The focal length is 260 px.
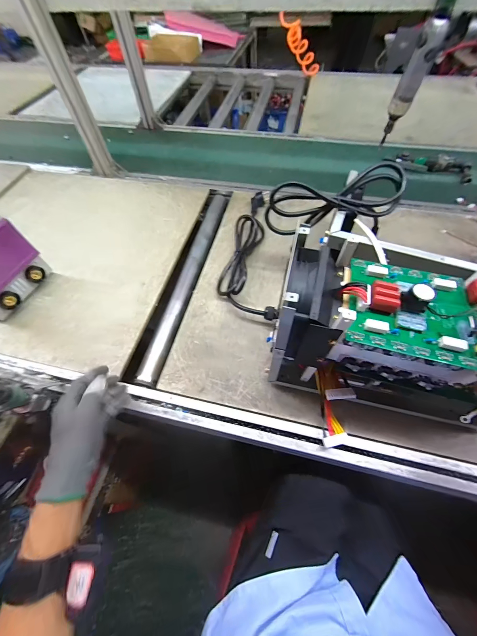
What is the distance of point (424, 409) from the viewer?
1.447ft

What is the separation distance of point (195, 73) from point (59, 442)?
1.778 meters

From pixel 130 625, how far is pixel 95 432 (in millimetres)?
996

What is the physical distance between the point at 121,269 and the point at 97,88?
1265 millimetres

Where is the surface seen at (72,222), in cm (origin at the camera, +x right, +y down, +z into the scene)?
(-46.0, -26.4, 71.5)

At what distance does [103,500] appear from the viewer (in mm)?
758

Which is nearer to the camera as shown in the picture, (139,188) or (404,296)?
(404,296)

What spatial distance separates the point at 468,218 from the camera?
0.614 m

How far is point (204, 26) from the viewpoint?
5.052 feet

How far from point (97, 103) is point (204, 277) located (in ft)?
3.917

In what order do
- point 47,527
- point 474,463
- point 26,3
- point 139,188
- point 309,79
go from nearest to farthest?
1. point 47,527
2. point 474,463
3. point 26,3
4. point 139,188
5. point 309,79

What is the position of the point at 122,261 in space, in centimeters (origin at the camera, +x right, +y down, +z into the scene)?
(-28.3, -13.7, 62.9)

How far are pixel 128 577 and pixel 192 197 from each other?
4.242 feet

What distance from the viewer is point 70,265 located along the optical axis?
2.061 feet

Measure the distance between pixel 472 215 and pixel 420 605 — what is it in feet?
2.486

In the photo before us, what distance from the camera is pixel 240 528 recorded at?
33.58 inches

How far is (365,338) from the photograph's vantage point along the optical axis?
0.284 metres

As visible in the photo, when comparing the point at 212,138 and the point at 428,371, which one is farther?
the point at 212,138

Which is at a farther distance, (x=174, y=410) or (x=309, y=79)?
(x=309, y=79)

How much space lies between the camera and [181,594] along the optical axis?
0.872 meters

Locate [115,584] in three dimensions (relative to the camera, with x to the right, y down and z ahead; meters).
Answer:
(-0.424, 0.919, 0.889)

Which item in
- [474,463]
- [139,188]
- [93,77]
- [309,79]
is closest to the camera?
[474,463]

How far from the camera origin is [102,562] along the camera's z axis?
0.904 m
